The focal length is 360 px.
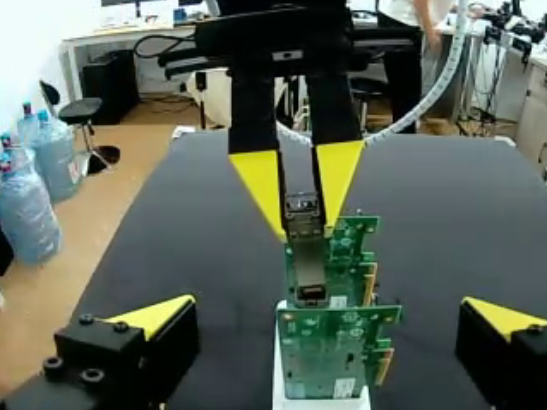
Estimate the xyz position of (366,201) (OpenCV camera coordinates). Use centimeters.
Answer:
(13.1, -0.4, 50.0)

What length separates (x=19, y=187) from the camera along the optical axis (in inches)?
49.38

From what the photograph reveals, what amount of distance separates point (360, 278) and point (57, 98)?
2.005m

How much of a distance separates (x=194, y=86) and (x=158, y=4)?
62.19 inches

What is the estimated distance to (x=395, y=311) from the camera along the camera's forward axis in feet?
0.584

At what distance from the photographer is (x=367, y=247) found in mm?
424

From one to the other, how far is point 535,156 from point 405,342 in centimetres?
191.3

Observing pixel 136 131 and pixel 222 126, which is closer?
pixel 222 126

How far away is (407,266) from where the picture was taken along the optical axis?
1.294ft

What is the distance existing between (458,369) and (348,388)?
127mm

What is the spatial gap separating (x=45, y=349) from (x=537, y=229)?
1.483m

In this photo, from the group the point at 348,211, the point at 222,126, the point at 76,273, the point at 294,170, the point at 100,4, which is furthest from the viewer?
the point at 100,4

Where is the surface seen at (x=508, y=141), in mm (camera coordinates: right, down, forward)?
(510, -132, 659)

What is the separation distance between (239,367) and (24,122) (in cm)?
203.2

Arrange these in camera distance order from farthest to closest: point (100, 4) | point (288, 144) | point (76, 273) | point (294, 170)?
1. point (100, 4)
2. point (76, 273)
3. point (288, 144)
4. point (294, 170)

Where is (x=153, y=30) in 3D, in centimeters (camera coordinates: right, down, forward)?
(-82.6, -111.2, 208.0)

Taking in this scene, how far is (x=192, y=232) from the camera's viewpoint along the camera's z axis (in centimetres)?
45.6

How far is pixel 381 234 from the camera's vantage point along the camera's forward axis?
17.42 inches

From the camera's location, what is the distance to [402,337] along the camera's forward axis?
32.0cm

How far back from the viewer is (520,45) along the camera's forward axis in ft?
5.211

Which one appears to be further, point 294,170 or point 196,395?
point 294,170

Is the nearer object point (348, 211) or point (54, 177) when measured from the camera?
point (348, 211)

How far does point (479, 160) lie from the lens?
587mm
